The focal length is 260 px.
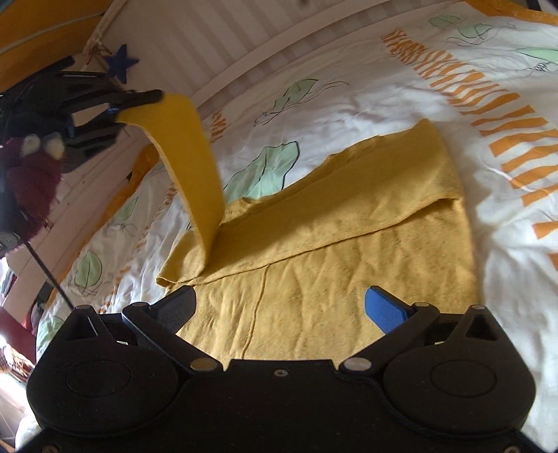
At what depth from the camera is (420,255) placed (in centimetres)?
16.7

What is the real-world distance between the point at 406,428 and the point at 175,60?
1.406m

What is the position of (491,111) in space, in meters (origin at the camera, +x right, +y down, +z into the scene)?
(0.249, -0.139, 0.211)

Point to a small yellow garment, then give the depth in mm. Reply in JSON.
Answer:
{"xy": [331, 265], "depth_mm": 214}

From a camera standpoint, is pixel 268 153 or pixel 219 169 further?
pixel 219 169

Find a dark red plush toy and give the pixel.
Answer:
(33, 174)

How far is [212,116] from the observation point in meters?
1.124

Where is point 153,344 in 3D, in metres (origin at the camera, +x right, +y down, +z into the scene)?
(-0.037, 0.034, 0.063)

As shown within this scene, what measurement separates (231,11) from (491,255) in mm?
1215

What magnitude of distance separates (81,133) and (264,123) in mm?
615

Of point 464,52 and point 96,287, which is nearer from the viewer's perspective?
point 464,52

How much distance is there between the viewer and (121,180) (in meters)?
1.078

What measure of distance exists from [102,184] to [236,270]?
1084 mm

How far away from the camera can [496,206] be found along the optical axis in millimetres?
149

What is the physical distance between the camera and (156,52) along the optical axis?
0.971m

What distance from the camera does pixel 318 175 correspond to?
0.330 metres

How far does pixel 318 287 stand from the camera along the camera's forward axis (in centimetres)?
20.6

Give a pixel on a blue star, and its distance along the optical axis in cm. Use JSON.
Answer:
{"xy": [120, 64], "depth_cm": 98.8}

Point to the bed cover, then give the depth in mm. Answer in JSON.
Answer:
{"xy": [366, 91], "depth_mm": 468}

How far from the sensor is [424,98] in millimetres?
318

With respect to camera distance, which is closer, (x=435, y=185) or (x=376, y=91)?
(x=435, y=185)
